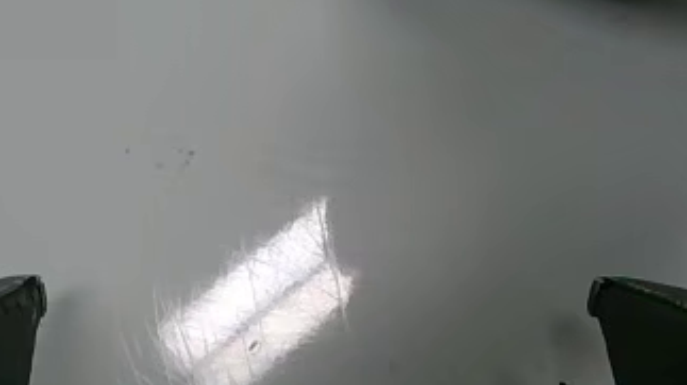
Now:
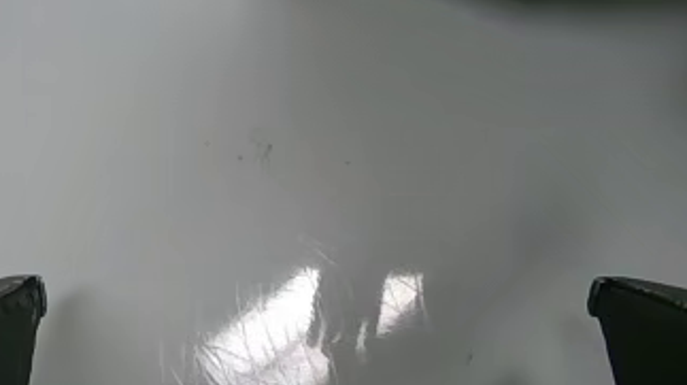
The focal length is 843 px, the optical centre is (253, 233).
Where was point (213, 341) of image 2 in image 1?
[171, 320]
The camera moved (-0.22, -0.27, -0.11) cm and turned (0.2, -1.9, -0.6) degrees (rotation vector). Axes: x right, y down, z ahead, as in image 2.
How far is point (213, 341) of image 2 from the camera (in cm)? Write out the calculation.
Match in image 1: (171, 320)
Lens distortion: small
With the camera's turn undone = (171, 320) rotated by (-0.2, 1.9, 0.6) degrees = (198, 322)
Parallax in y = 322 - 341 = -19 px
Pixels from centre = 322 - 233 = 89 px
Depth = (focal length * move down - pixels from centre * move ahead) / parallax = (843 * (-0.27) - 89 * (-0.11)) / (-19) = (-227.61 - (-9.79)) / (-19) = -217.82 / (-19) = 11.5 cm
